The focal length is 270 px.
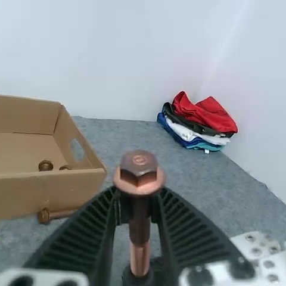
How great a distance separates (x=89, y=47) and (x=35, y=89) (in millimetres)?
134

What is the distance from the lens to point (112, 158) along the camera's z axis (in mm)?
518

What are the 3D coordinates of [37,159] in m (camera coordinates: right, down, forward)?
(-0.165, 0.026, 0.430)

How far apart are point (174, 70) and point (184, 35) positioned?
0.087m

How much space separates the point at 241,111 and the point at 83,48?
1.473 ft

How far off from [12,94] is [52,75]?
0.261 feet

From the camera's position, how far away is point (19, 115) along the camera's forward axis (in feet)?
1.493

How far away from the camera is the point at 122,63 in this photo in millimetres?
604

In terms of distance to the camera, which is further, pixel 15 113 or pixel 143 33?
pixel 143 33

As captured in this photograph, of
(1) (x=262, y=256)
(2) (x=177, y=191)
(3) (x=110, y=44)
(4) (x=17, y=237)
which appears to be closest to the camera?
(1) (x=262, y=256)

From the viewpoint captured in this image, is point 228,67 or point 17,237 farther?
point 228,67

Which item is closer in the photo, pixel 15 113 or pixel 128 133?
pixel 15 113

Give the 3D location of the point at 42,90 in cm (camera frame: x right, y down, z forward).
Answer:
(-19.6, -10.3, 53.3)

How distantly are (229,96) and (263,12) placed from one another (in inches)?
8.77

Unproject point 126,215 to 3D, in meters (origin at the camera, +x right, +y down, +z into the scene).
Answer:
(-0.008, 0.034, 0.125)

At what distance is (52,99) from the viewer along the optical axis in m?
0.557

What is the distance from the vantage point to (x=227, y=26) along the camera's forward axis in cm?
73.5

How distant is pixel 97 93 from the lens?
0.613 meters

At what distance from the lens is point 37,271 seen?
7.7 centimetres

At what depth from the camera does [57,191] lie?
34.0cm

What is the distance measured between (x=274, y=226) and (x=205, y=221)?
1.739ft

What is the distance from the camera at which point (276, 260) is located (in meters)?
0.140

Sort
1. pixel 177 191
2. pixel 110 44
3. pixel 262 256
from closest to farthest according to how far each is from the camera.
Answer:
pixel 262 256, pixel 177 191, pixel 110 44
